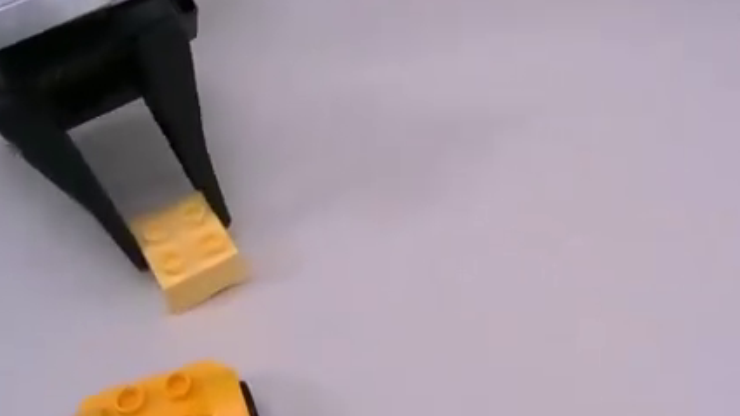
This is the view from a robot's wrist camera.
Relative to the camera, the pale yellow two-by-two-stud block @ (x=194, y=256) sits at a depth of 26.2 cm.
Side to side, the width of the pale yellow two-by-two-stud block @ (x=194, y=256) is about 3.1 cm.
